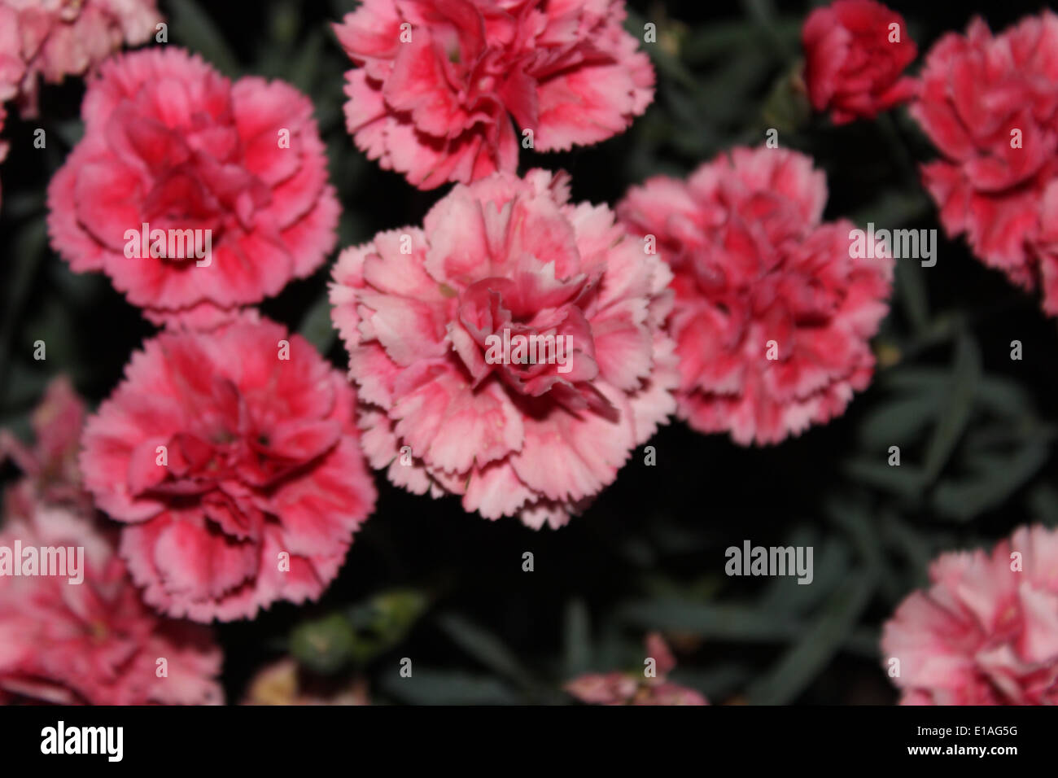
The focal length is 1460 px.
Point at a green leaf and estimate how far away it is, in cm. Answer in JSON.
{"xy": [710, 619], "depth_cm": 28.5}
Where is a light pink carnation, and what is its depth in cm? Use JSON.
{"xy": [471, 383], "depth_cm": 22.2}
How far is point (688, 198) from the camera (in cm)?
25.1
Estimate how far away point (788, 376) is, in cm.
24.5
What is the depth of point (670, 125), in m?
0.285
